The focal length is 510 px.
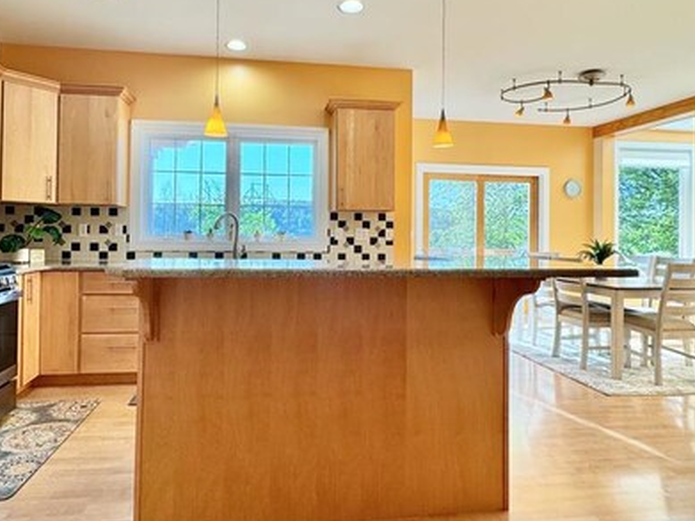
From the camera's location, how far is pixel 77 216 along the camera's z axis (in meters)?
3.95

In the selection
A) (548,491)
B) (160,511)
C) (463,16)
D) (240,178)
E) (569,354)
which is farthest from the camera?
(569,354)

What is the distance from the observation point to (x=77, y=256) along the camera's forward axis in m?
3.97

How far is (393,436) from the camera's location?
206 centimetres

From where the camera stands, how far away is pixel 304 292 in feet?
6.40

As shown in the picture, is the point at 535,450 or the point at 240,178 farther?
the point at 240,178

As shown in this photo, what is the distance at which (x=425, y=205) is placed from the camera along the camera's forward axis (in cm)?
708

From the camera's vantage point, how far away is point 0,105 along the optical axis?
10.8 ft

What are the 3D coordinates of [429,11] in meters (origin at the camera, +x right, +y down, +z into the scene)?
(0.54, -1.67, 3.37)

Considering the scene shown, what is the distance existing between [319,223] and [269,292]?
2.44 metres

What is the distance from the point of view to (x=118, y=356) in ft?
12.0

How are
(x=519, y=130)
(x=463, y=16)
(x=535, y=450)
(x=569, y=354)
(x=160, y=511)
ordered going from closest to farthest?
(x=160, y=511), (x=535, y=450), (x=463, y=16), (x=569, y=354), (x=519, y=130)

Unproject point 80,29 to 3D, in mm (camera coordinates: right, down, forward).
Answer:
(-1978, -1711, 3565)

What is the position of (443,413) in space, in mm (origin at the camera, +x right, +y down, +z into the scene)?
(371, 598, 2092)

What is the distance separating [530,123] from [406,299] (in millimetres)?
5913

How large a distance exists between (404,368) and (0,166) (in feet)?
10.2

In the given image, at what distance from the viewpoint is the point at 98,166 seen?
3.69m

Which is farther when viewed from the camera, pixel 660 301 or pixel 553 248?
pixel 553 248

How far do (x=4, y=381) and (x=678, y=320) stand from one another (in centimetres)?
468

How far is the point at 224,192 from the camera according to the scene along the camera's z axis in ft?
13.7

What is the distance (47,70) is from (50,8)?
2.70 feet

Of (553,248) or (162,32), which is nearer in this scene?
(162,32)

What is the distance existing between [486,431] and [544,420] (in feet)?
4.21
